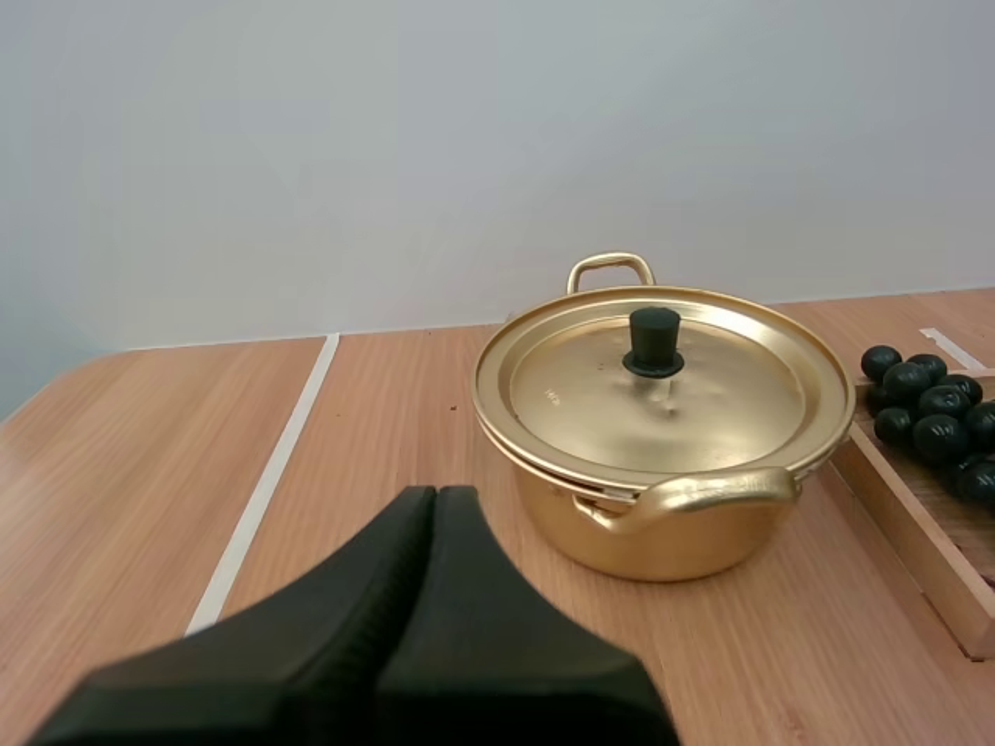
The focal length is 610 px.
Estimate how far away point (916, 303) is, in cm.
47.2
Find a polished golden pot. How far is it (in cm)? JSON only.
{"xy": [661, 418], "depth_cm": 24.8}
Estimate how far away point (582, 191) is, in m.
0.442
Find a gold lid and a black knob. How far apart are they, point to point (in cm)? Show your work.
Gold lid: at (757, 397), depth ≈ 25.7 cm
Black knob: at (655, 358), depth ≈ 26.9 cm
Difference across the image ≈ 4.4 cm
Depth difference = 26.9 - 25.7 = 1.2 cm
Straight-line distance = √(difference across the image² + depth difference²) = √(4.4² + 1.2²) = 4.6 cm
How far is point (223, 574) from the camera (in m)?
0.289
